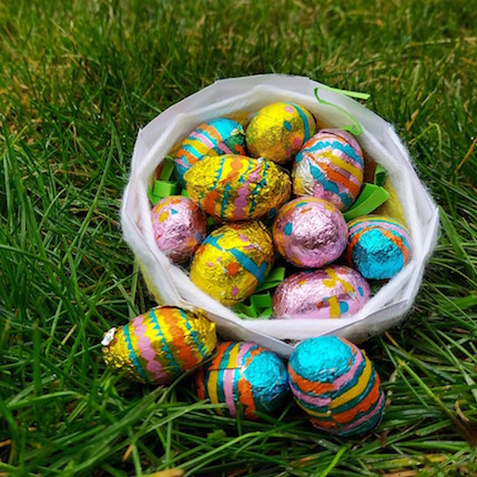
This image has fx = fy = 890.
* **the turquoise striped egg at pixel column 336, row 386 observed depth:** 29.3 cm
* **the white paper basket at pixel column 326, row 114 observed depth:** 37.5 cm
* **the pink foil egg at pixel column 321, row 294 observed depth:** 32.5 cm
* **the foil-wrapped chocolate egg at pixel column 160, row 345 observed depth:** 30.4 cm
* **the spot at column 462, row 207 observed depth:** 38.8 cm
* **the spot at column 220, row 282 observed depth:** 32.9 cm
